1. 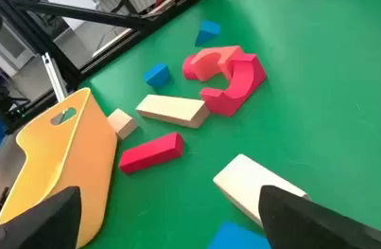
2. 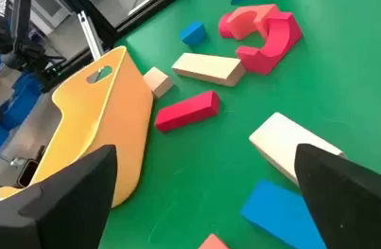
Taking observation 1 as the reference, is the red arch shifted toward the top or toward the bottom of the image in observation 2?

toward the top

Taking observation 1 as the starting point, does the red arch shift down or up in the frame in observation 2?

up

